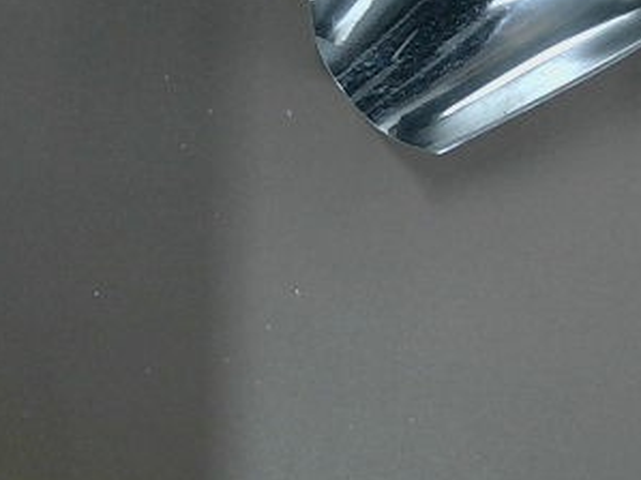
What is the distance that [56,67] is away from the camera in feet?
1.164

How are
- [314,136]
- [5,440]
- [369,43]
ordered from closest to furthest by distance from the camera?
[369,43], [314,136], [5,440]

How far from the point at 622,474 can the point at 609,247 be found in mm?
84

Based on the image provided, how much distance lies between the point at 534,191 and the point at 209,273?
11.9 centimetres

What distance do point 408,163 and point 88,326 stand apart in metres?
0.127

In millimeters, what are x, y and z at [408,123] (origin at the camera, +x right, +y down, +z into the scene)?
(30, -40, 334)

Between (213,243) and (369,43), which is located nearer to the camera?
(369,43)

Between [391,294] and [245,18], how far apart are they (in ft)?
0.360

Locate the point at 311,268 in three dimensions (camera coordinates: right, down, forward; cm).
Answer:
(-0.3, 1.0, 35.6)

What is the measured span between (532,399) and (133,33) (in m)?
0.192

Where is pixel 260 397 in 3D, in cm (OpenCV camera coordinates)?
(-2.1, 5.6, 36.4)

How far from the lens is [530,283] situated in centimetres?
35.0

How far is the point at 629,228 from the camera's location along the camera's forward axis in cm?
34.5

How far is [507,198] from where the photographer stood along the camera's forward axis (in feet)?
1.140

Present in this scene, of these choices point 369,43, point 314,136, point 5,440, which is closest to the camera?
point 369,43

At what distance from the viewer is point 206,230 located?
14.08 inches

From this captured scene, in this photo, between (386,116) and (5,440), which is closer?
(386,116)

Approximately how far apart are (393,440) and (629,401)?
0.087 meters

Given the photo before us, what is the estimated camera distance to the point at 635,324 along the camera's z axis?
1.145ft

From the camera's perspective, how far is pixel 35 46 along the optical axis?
1.163 feet

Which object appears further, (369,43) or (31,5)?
(31,5)

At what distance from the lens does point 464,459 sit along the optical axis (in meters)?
0.360

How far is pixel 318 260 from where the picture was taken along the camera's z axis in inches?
14.00
